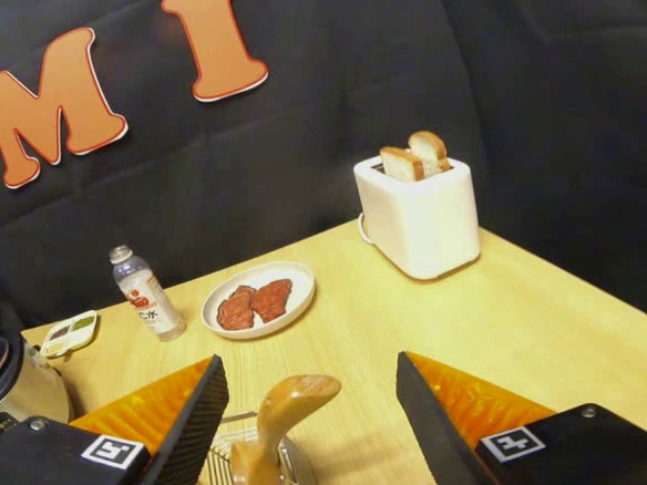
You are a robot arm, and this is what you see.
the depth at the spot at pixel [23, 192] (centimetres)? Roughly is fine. It's about 60 centimetres away.
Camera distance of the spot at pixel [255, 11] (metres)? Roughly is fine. That's 0.58 metres.
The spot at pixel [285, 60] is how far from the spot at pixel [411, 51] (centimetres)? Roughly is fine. That's roughly 30 centimetres.
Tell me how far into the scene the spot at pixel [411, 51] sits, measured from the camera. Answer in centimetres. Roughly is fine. About 70 centimetres from the camera.
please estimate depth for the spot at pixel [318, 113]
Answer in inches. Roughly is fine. Depth: 28 inches.
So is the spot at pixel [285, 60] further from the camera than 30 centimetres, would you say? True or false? true
